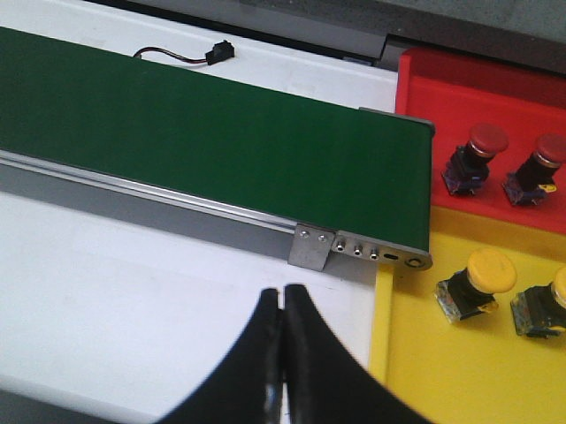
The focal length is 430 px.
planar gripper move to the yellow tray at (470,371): Right 15.3 centimeters, down 18.8 centimeters
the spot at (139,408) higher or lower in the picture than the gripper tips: Lower
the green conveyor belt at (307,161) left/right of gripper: Right
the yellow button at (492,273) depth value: 33.5 centimeters
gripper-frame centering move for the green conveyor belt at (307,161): Right 2.0 centimeters, down 3.3 centimeters
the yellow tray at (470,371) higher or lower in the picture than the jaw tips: Lower
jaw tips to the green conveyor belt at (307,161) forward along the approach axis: 28.4 centimeters
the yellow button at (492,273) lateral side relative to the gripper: Right
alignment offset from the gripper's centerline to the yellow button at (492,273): Right 15.7 centimeters, down 9.8 centimeters
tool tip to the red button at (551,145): 40.4 centimeters
